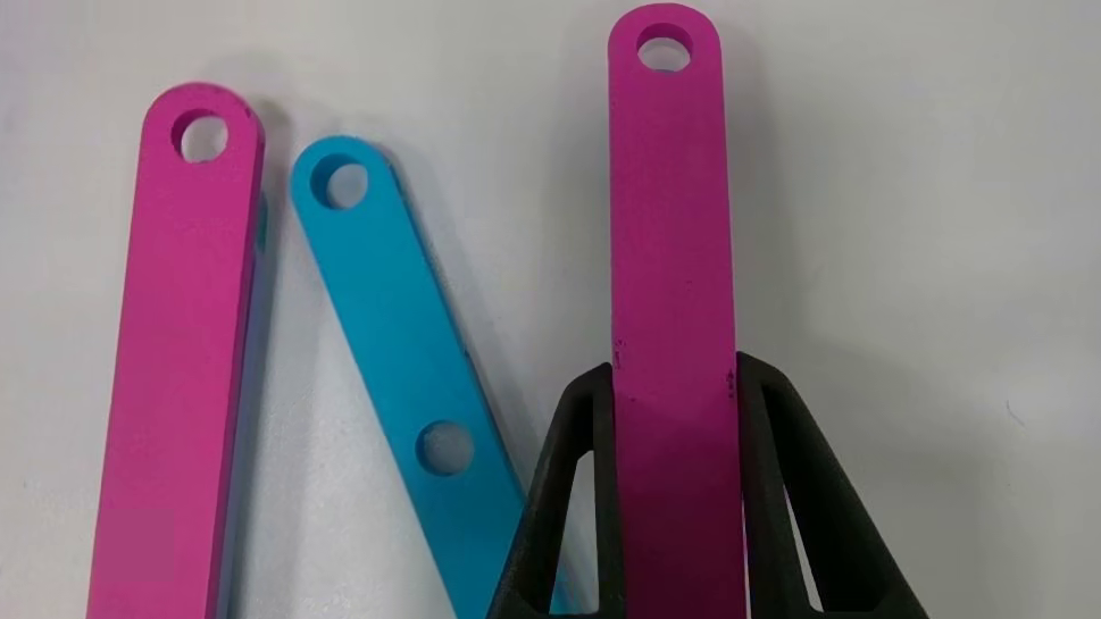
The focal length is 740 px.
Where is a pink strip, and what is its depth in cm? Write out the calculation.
Pixel: (673, 283)
Edges: (613, 377), (736, 371)
Apparent size = √((736 - 613)² + (377 - 371)²) = 123 px
Actual size ≈ 2.0 cm
Distance from the camera = focal length · actual size / apparent size = 740 · 2.0 / 123 = 12.0 cm
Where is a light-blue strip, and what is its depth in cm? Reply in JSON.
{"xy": [400, 376], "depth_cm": 13.0}
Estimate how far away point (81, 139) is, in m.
0.14
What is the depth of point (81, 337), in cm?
13.6
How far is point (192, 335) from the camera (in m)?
0.12
